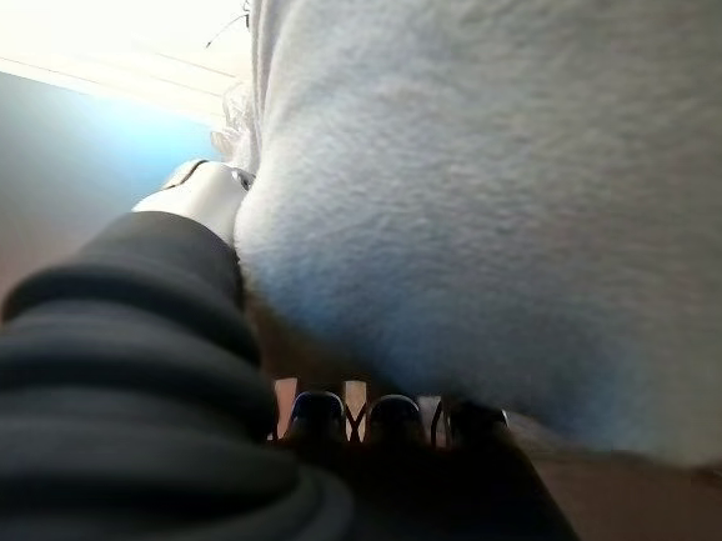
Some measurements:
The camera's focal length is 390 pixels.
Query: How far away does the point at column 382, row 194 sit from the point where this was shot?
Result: 71 millimeters
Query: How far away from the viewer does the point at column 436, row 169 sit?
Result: 68 millimeters
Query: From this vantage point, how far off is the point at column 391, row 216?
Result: 71 millimeters
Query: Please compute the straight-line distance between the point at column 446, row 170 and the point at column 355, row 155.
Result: 17 millimeters
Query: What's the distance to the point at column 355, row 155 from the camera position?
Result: 71 millimeters
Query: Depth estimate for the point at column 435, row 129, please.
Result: 67 millimeters
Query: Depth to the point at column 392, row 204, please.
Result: 70 millimeters
